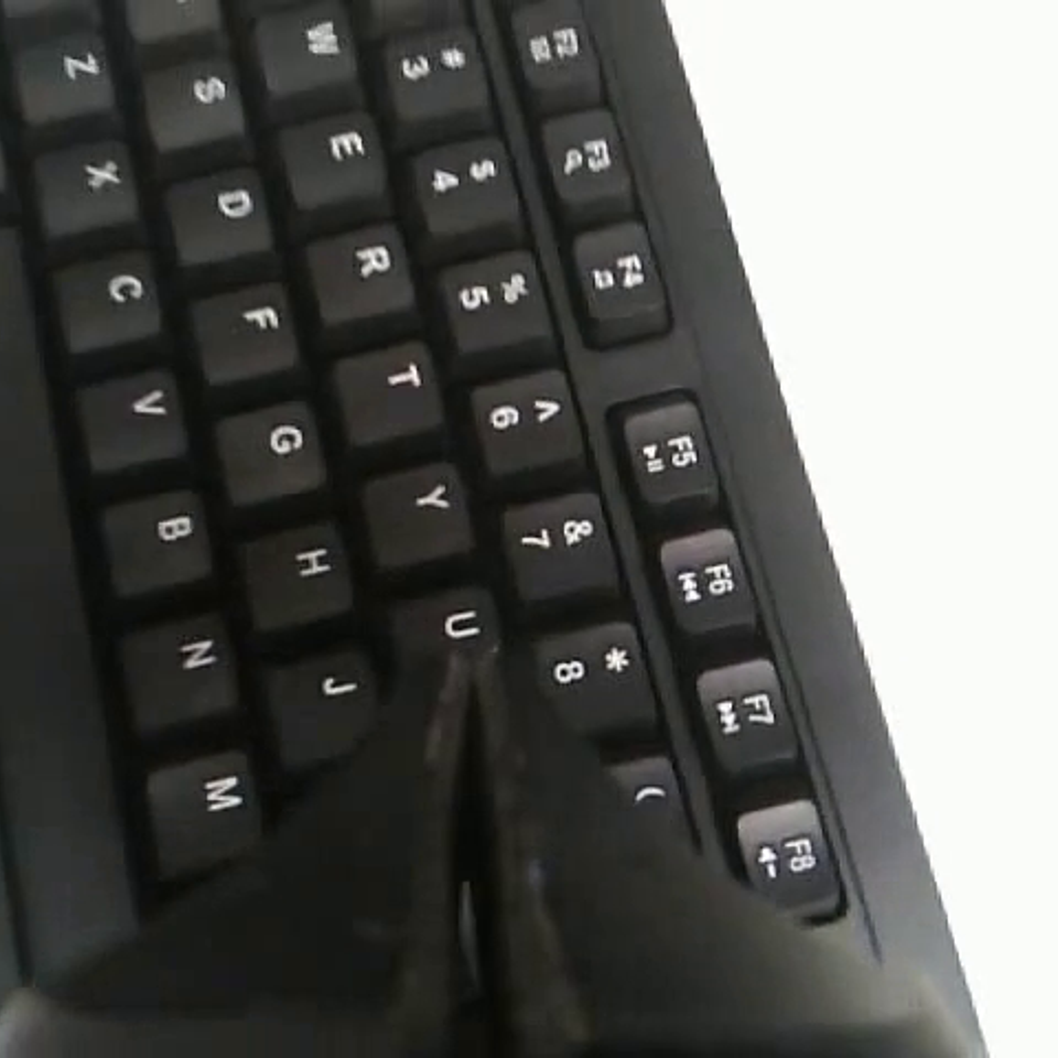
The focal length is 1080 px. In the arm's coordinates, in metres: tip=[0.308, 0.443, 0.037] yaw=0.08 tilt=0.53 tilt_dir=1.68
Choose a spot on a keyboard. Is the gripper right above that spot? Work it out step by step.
Keyboard: at (285, 347)
Spot straight below the gripper: (467, 767)
Error right in the image ≈ -0.027 m
Error up in the image ≈ 0.059 m
Image right, in the arm's axes = (cos(yaw), sin(yaw)) = (cos(0.08), sin(0.08)) = (0.997, 0.080)
Image up, in the arm's axes = (-sin(yaw), cos(yaw)) = (-0.080, 0.997)
Move = error right * image right + error up * image up = -0.027 * (0.997, 0.080) + 0.059 * (-0.080, 0.997) = (-0.032, 0.057) m
New position = tip + move = (0.308, 0.443) + (-0.032, 0.057) = (0.276, 0.500) m
Distance to move = sqrt((-0.032)^2 + 0.057^2) = 0.065 m
Lined up (within 0.02 m)? 0.065 >= 0.02, so no
